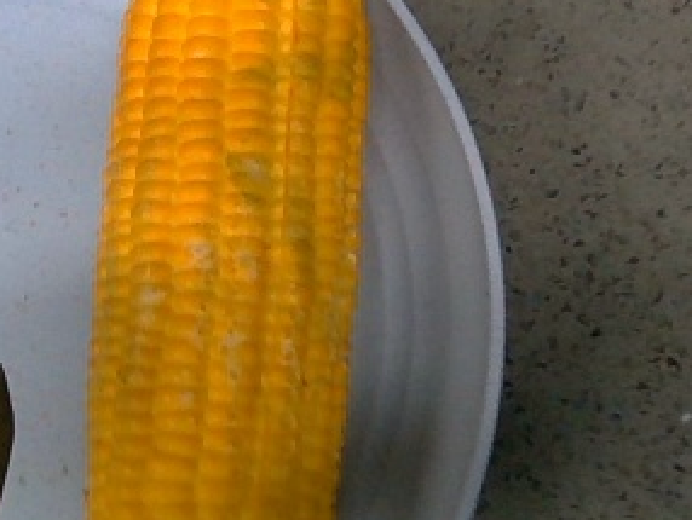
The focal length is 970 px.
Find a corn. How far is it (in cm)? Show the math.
Position in the image: (226, 267)
Edge pixels: (92, 330), (346, 346)
Span in pixels = √((346 − 92)² + (346 − 330)²) = 255 px
Real span ≈ 4.6 cm
Depth = focal length × real span / span in pixels = 970 × 4.6 / 255 = 17.5 cm
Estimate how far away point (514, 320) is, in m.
0.216
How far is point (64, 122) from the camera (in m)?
0.223
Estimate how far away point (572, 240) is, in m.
0.221
